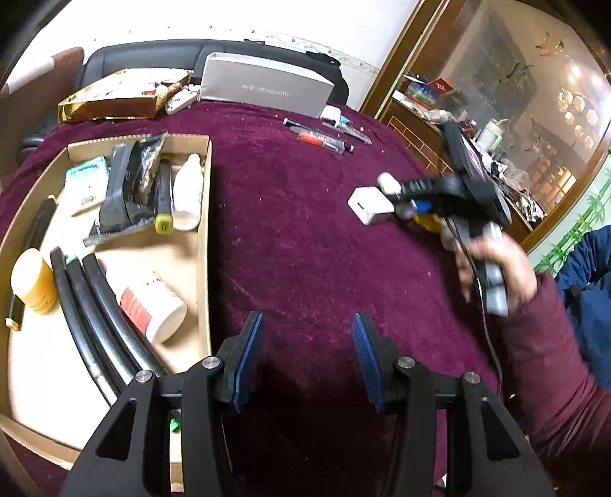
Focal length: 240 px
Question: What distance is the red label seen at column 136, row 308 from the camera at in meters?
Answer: Depth: 0.104 m.

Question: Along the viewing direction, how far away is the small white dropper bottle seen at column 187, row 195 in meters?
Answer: Approximately 0.175 m.

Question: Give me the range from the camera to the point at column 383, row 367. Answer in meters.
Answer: It's 0.075 m away.

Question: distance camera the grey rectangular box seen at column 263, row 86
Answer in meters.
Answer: The camera is 0.385 m from the grey rectangular box seen at column 263, row 86.

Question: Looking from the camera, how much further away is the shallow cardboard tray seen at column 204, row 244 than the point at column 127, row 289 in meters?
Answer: Estimated 0.038 m.

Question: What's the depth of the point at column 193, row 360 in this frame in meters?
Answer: Close to 0.129 m.

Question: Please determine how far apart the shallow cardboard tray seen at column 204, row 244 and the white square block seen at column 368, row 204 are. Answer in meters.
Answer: About 0.205 m apart.

